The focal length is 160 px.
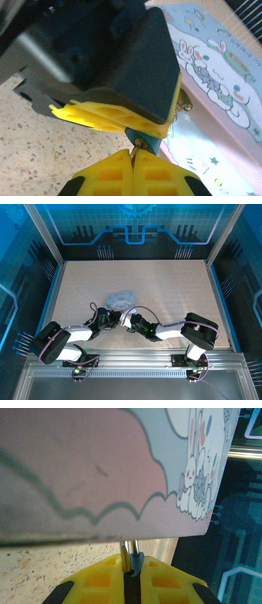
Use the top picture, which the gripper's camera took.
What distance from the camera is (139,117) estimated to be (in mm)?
65

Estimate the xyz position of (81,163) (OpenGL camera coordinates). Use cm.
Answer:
(-4.2, -5.4, -13.5)

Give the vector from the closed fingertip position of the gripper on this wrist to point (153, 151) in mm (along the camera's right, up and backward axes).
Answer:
(11, 4, 0)

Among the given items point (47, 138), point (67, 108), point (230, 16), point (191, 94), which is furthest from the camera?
point (230, 16)

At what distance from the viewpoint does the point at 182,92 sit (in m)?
0.114

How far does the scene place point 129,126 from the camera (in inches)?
3.20

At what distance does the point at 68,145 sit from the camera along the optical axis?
136 mm

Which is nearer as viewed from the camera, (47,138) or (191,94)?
(191,94)

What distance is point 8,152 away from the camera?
4.63 inches

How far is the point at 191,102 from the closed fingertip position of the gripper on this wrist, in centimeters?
5.6

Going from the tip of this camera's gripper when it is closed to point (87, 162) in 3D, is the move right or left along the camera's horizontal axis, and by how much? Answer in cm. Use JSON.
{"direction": "left", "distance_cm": 4.0}

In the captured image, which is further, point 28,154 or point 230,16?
point 230,16

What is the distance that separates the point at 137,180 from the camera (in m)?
0.061

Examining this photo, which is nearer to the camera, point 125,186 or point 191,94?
point 125,186

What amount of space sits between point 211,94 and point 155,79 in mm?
71

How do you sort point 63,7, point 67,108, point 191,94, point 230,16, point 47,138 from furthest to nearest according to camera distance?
point 230,16
point 47,138
point 191,94
point 67,108
point 63,7

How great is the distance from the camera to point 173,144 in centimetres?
14.5

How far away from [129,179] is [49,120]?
105 mm

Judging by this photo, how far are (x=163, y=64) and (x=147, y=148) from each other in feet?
0.160

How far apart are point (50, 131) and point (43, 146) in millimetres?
13

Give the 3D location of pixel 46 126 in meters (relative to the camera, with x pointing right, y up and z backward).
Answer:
(-0.073, -0.023, -0.136)

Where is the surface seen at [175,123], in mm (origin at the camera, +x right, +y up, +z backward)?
(36, -20, -132)

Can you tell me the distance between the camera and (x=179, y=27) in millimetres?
148

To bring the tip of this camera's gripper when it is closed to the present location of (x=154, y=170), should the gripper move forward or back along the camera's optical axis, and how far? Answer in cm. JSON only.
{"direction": "back", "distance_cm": 2.1}

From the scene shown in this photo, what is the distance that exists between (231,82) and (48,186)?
6.63 inches

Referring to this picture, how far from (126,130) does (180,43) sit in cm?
9.1

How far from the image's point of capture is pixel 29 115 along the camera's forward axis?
134 mm
